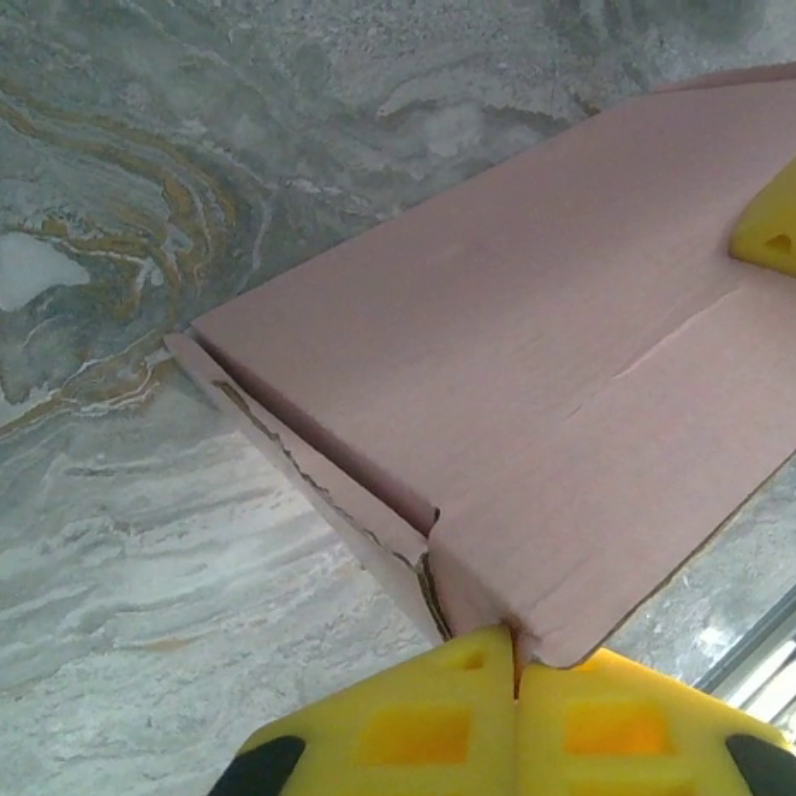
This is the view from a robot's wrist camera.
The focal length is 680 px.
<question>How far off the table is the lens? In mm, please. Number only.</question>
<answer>213</answer>
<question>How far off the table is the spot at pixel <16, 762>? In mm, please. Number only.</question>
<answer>0</answer>
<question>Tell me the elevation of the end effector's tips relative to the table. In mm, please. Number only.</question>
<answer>141</answer>
